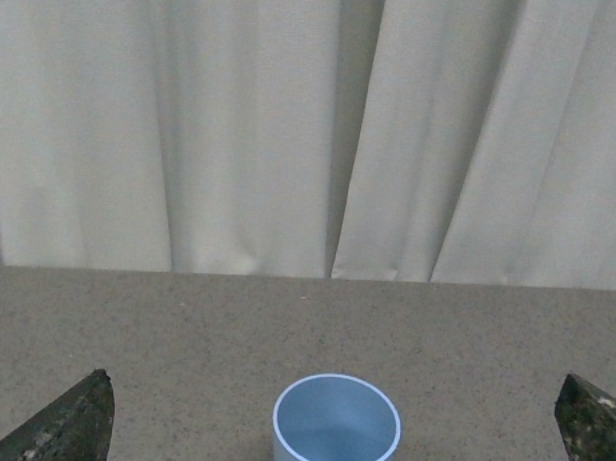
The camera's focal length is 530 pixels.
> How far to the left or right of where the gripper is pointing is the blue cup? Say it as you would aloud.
Right by three centimetres.
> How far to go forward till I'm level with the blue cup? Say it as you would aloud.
Twenty centimetres.
